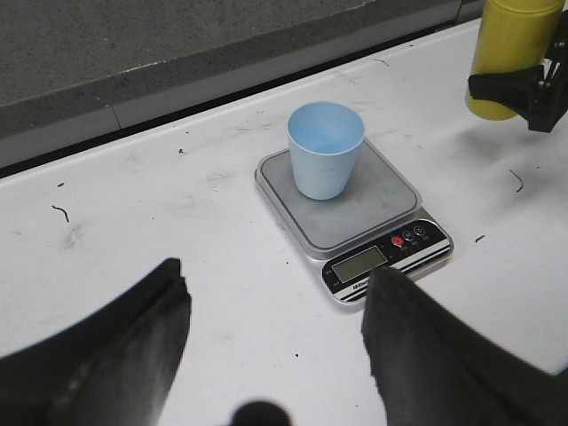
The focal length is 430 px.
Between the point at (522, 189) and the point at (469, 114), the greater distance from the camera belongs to the point at (469, 114).
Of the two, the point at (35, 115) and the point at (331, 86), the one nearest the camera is the point at (35, 115).
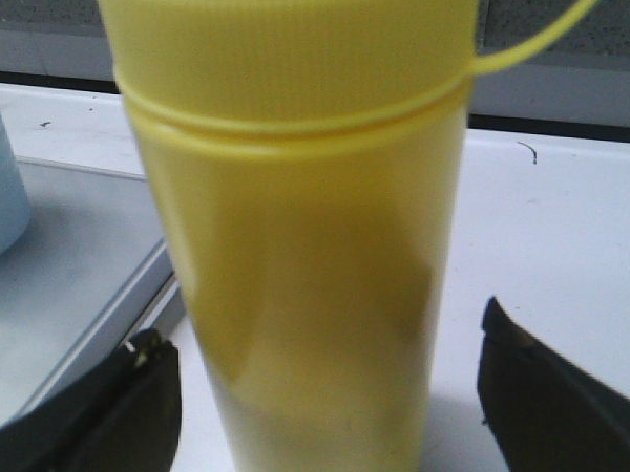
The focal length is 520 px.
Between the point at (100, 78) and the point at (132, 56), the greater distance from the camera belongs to the point at (100, 78).
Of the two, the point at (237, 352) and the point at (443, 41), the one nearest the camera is the point at (443, 41).
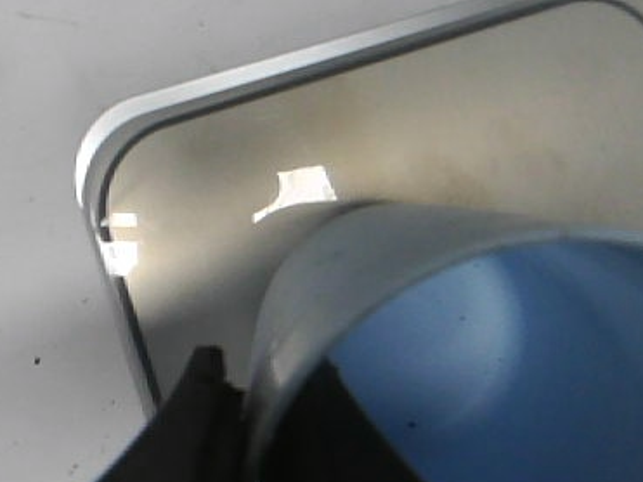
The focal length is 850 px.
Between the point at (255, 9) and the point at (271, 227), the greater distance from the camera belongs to the point at (255, 9).
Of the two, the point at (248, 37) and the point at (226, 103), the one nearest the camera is the point at (226, 103).
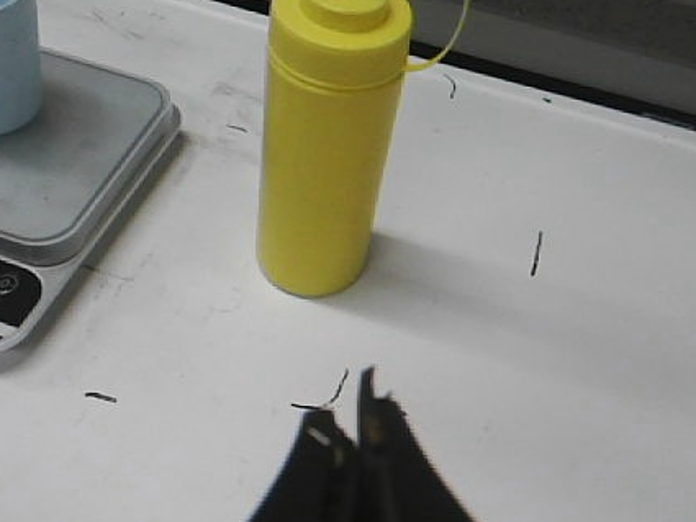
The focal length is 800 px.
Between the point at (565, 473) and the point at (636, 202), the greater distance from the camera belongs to the point at (636, 202).
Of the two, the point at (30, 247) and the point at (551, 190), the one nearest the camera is the point at (30, 247).
